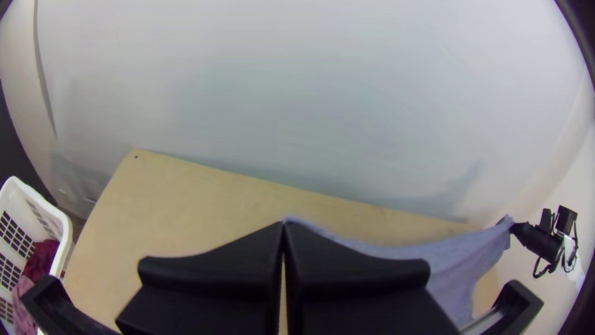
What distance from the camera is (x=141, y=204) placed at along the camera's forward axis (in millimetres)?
329

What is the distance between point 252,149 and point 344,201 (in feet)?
0.77

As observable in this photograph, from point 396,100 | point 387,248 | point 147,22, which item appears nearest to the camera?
point 147,22

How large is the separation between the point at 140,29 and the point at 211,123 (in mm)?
225

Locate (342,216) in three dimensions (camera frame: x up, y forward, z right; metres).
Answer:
(-0.095, 0.437, 0.128)

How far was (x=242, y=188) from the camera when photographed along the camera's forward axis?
0.42 m

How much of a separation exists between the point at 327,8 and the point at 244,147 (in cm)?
29.2

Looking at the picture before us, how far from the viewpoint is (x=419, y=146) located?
394 mm

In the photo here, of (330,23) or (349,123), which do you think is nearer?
(330,23)

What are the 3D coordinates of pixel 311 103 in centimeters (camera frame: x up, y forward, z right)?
(11.5, 34.5, 4.9)

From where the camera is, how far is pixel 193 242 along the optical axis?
31.6cm

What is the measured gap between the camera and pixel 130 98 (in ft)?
1.06

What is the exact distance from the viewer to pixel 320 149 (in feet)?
1.35

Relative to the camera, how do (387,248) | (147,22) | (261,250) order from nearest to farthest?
(261,250) < (147,22) < (387,248)

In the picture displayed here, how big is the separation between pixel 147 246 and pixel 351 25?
0.46 meters

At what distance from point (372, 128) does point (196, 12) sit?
362 millimetres

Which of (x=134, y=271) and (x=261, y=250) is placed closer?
(x=261, y=250)

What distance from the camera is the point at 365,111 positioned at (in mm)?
350

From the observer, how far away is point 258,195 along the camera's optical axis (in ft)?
1.37

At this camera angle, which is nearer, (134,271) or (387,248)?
(134,271)

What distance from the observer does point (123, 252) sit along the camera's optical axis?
0.26m

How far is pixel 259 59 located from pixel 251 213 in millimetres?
266

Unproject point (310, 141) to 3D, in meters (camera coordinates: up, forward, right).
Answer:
(0.057, 0.401, 0.053)
